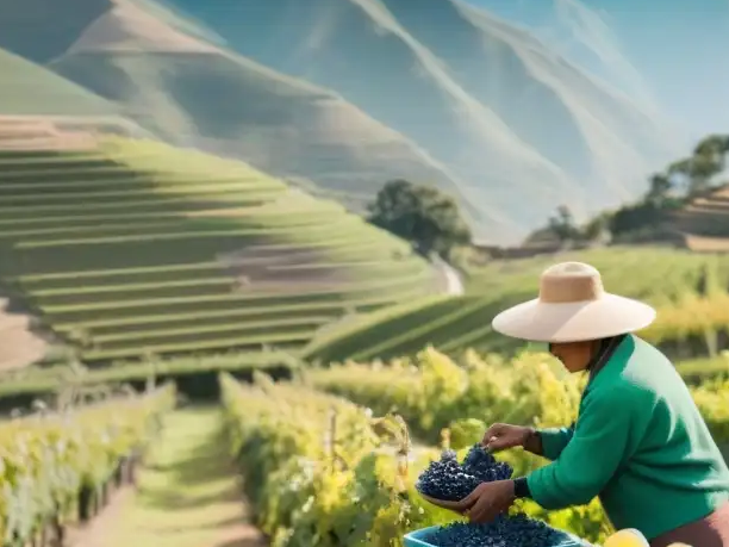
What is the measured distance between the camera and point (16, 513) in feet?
23.9

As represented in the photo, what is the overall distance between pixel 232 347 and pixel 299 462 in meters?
26.0

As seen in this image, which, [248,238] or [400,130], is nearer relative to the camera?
[248,238]

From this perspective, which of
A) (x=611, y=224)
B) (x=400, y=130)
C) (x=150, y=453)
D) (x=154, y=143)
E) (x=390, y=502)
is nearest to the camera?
(x=390, y=502)

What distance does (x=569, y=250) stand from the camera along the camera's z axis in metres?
34.6

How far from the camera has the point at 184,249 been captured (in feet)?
120

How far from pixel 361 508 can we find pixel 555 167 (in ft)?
230

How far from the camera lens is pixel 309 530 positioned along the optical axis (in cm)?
416

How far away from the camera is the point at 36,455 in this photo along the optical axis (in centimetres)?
820

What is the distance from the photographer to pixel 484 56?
76.9 meters

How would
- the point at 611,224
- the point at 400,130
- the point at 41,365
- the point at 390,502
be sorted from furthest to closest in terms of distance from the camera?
the point at 400,130 > the point at 611,224 > the point at 41,365 > the point at 390,502

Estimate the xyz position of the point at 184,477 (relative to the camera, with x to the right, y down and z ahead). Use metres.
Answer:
(-2.86, 3.23, 15.80)

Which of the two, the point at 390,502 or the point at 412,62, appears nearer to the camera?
the point at 390,502

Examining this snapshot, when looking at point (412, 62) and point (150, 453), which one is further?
point (412, 62)

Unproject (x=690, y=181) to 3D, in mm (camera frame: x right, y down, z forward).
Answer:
(12178, -3429, 36855)

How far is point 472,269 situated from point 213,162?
624 inches

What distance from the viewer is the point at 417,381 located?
12.4 meters

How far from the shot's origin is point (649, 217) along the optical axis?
33679mm

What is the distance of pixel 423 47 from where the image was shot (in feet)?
240

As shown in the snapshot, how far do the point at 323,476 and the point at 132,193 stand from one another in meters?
37.4

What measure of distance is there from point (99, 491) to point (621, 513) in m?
11.7

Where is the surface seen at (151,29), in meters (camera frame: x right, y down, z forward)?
(-10.81, -12.43, 51.40)

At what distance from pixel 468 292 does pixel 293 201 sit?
595 inches
